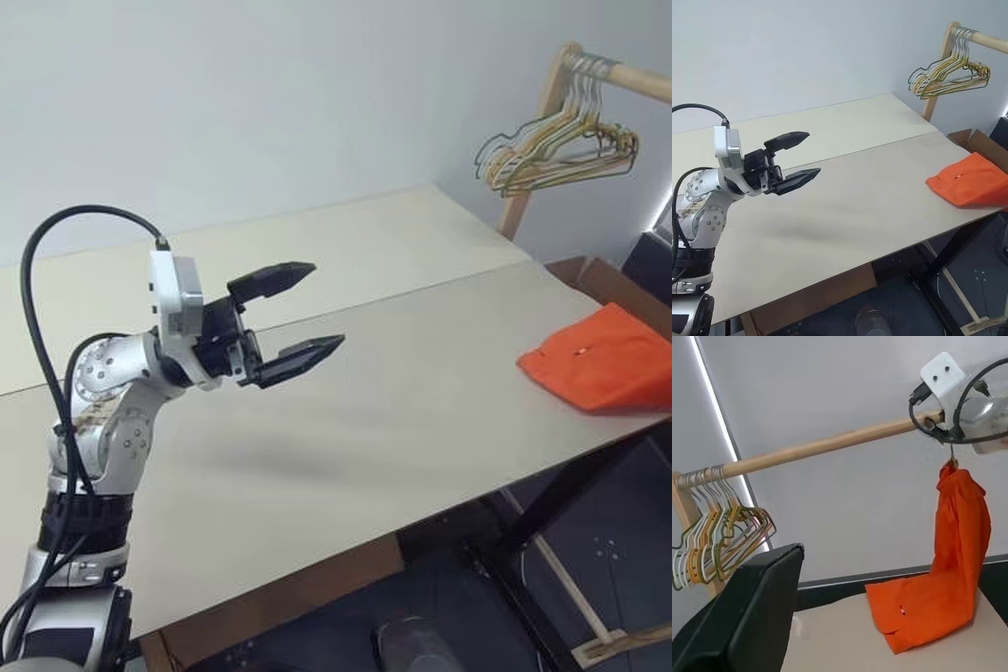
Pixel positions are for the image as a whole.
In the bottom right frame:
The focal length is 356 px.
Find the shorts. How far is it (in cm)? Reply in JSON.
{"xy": [945, 564], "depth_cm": 68.9}
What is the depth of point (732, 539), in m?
0.752
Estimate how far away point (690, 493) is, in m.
0.763
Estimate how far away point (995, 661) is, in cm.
44.9
